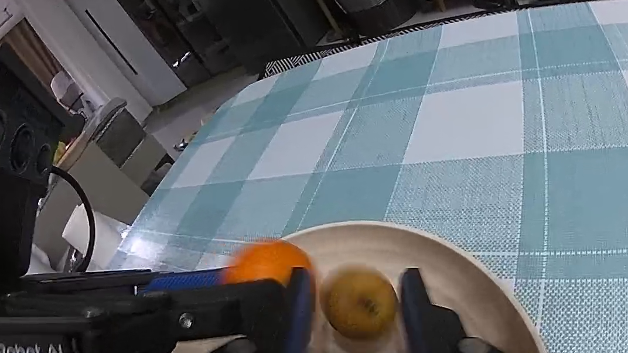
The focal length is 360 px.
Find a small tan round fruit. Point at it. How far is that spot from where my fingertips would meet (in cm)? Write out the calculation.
Where the fingertips would meet: at (358, 291), depth ≈ 12.9 cm
Small tan round fruit: at (359, 298), depth ≈ 13.4 cm
Ahead = object depth - fingertip depth = 13.4 - 12.9 = 0.5 cm
Right of the fingertips ≈ 0.1 cm
Down from the fingertips ≈ 0.4 cm
Straight-line distance = √(ahead² + right² + down²) = √(0.5² + 0.1² + 0.4²) = 0.6 cm
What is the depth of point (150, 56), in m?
2.857
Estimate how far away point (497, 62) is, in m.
0.257
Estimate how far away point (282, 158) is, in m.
0.308
